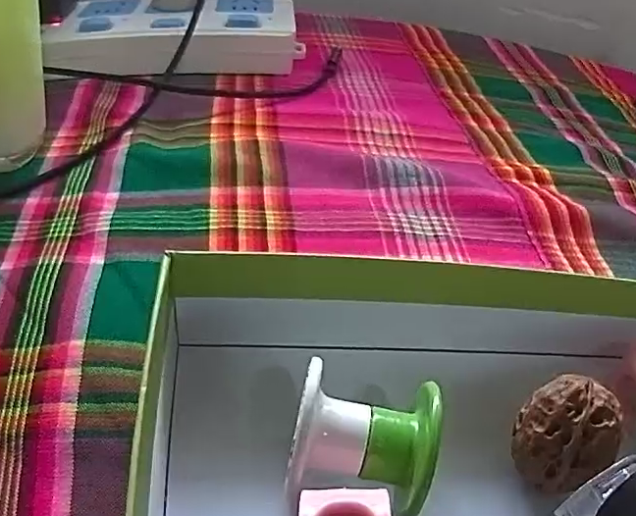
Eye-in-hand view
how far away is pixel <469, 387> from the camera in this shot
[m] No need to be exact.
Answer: 0.17 m
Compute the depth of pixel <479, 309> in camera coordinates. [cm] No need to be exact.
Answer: 17 cm
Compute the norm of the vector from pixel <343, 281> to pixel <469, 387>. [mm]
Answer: 51 mm
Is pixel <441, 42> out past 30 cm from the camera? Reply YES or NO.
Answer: YES
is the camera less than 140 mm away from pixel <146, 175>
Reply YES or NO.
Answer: NO
